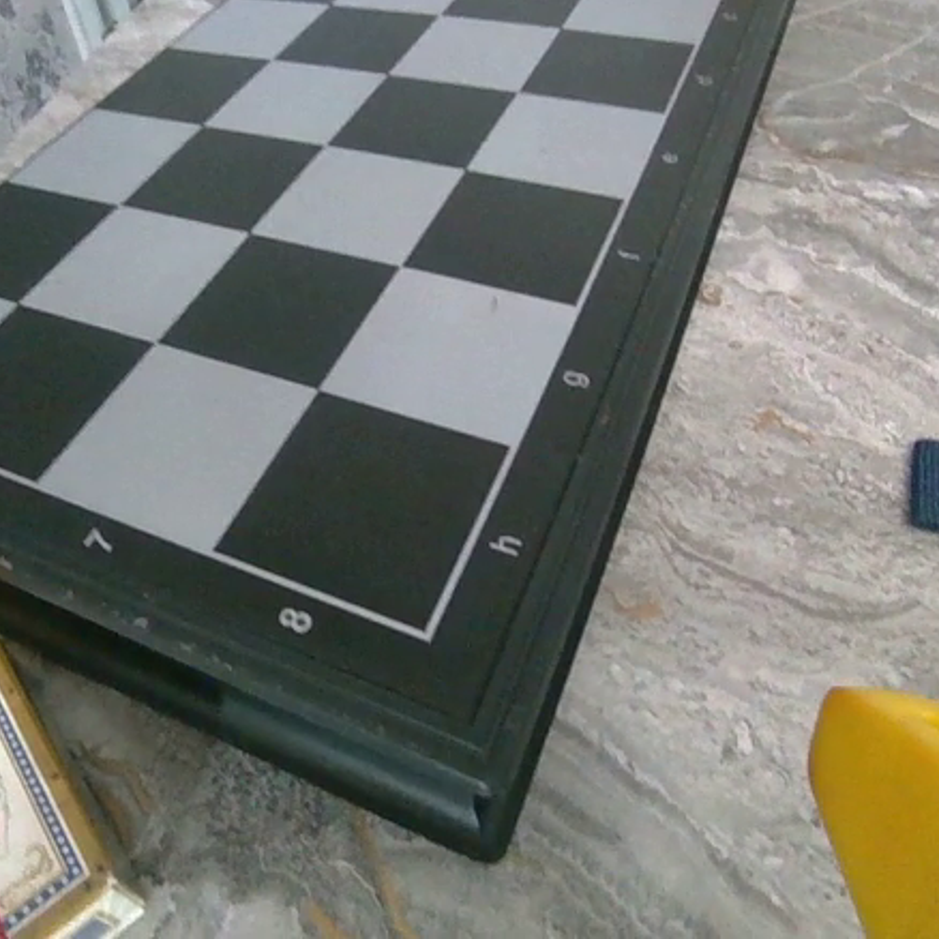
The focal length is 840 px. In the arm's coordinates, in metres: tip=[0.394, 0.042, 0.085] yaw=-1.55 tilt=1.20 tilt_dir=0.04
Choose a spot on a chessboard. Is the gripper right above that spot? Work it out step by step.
Chessboard: at (320, 275)
Going straight down, the gripper lands at: (412, 903)
Error right in the image ≈ -0.016 m
Error up in the image ≈ 0.116 m
Image right, in the arm's axes = (cos(yaw), sin(yaw)) = (cos(-1.55), sin(-1.55)) = (0.021, -1.000)
Image up, in the arm's axes = (-sin(yaw), cos(yaw)) = (1.000, 0.021)
Move = error right × image right + error up × image up = -0.016 × (0.021, -1.000) + 0.116 × (1.000, 0.021) = (0.116, 0.018) m
Target = tip + move = (0.394, 0.042) + (0.116, 0.018) = (0.510, 0.060) m
Length of the move = √(0.116² + 0.018²) = 0.117 m
Lined up (within 0.02 m)? 0.117 ≥ 0.02, so no
